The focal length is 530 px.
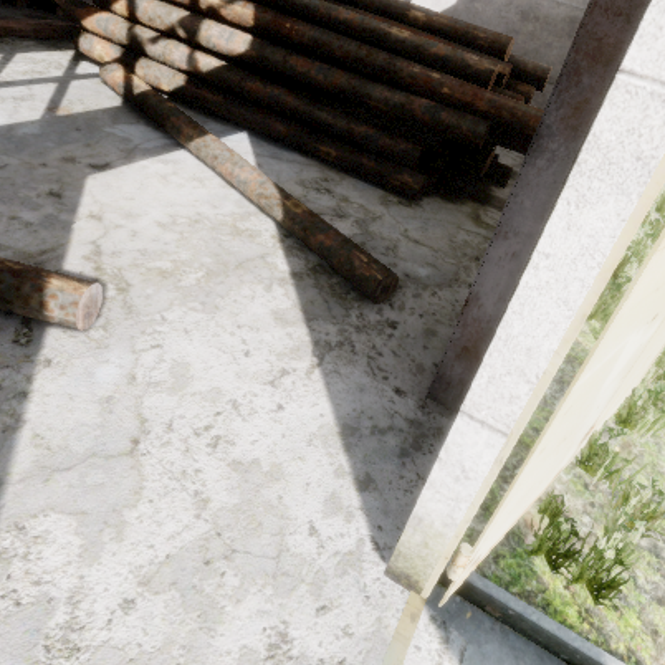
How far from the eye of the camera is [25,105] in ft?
20.4

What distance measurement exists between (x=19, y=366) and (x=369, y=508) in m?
2.21

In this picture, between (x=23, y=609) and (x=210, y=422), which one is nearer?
(x=23, y=609)

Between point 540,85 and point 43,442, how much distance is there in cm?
643

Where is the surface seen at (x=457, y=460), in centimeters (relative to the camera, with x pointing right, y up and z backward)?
(52, -51, -220)

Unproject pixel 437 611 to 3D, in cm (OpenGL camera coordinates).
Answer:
(55, -138, -284)

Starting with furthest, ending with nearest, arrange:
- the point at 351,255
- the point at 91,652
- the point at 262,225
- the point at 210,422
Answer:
the point at 262,225
the point at 351,255
the point at 210,422
the point at 91,652

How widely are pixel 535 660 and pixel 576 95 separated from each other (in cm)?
279

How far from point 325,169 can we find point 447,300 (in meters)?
2.77

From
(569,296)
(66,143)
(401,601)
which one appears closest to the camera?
(569,296)

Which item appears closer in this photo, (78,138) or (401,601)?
(401,601)

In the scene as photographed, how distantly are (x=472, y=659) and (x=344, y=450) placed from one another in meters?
1.22

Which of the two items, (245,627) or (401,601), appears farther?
(401,601)

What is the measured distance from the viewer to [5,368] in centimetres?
337

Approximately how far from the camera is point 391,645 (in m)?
2.57

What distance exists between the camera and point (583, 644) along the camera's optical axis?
268 centimetres

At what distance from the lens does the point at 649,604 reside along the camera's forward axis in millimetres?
3055

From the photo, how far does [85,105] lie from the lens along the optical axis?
6.58m

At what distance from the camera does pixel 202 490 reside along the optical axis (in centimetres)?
300

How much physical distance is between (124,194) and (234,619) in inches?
155

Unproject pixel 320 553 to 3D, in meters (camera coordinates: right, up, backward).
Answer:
(-0.04, -1.08, -2.85)

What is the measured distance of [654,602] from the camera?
3067mm

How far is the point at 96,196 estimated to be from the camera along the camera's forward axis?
501 centimetres
